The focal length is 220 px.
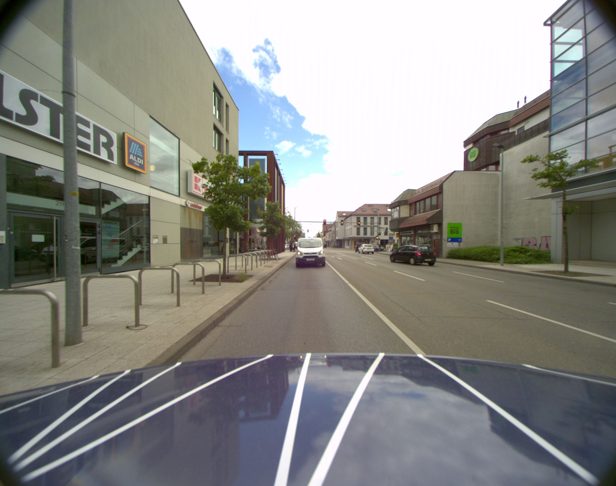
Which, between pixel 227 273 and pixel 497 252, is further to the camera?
pixel 497 252

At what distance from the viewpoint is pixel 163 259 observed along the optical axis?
12176 mm

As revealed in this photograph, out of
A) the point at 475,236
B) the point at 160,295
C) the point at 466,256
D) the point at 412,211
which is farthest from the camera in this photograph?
the point at 412,211

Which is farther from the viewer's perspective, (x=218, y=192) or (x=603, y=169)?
(x=603, y=169)

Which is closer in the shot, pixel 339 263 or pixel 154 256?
pixel 154 256

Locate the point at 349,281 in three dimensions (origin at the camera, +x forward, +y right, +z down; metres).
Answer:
(8.67, 1.63, 1.45)

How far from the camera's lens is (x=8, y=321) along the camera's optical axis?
414 centimetres

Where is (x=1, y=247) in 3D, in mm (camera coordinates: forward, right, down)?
(5800, -8255, 48)

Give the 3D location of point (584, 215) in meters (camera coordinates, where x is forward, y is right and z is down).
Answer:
(14.30, 18.18, -1.95)

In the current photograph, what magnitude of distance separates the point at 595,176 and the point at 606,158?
2851 millimetres

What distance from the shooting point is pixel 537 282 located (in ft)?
29.2

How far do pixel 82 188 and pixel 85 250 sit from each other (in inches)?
408

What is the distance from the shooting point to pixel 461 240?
72.7 feet

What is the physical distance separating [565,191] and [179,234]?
2359 centimetres

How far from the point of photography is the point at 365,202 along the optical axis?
70465 millimetres

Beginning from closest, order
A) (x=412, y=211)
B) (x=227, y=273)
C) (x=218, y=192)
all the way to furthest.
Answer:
(x=218, y=192)
(x=227, y=273)
(x=412, y=211)

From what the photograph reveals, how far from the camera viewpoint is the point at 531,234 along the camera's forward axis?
19.3 meters

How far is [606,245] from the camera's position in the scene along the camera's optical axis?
13530mm

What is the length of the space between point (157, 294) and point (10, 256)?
13.1 ft

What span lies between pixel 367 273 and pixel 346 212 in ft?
231

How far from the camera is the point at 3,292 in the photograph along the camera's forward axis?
5.85m

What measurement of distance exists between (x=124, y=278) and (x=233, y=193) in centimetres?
562

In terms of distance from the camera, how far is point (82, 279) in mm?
7949
